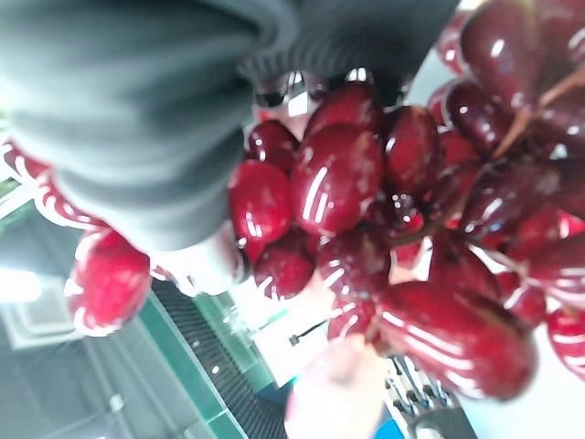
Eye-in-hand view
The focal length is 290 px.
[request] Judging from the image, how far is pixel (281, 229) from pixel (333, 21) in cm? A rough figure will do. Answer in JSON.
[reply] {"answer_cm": 5}
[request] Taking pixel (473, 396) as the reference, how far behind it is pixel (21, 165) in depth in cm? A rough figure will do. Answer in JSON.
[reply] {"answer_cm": 2}
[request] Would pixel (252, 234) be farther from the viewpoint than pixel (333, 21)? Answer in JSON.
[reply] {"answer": true}
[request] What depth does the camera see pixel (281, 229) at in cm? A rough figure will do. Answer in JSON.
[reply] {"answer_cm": 9}
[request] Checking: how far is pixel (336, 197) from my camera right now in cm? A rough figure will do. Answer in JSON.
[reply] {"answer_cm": 8}
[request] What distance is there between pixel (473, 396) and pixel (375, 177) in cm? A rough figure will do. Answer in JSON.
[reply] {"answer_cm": 6}
